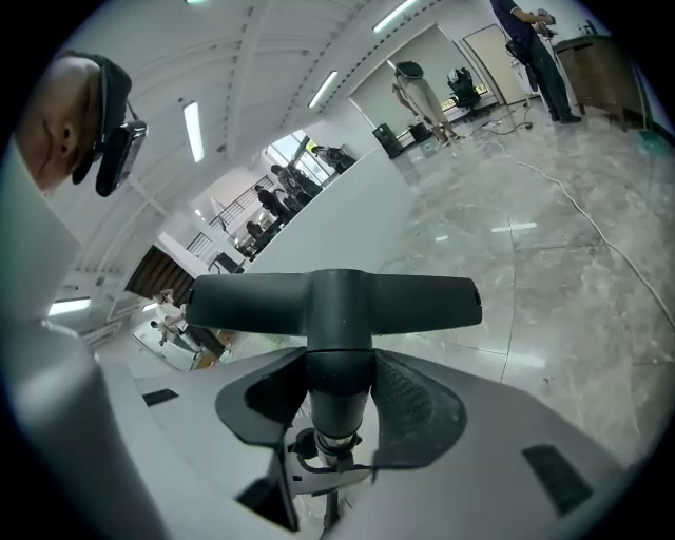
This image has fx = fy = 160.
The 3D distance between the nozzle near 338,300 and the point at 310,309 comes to 2.0cm.
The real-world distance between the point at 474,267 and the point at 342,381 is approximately 70.4cm.
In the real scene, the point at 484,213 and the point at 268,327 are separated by 102.6cm, point to point.
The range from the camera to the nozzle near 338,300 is 10.2cm.
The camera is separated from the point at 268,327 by 10.4cm.
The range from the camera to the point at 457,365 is 37.4cm.
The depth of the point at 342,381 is 8.5cm.
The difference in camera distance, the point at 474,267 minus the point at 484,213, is -10.7cm.
